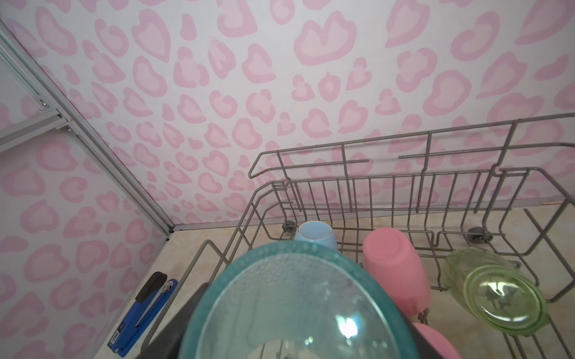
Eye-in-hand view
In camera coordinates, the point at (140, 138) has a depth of five hundred nine millimetres.
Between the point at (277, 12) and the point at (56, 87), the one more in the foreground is the point at (277, 12).
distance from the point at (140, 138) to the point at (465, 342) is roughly seven hundred forty-two millimetres
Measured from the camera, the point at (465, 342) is two hundred ninety-three millimetres away.
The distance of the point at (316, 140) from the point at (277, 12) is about two hundred twenty-four millimetres.
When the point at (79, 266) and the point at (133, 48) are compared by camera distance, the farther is the point at (79, 266).
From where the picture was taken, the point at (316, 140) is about four hundred forty-three millimetres away.
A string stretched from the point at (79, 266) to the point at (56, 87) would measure three hundred ninety-three millimetres.
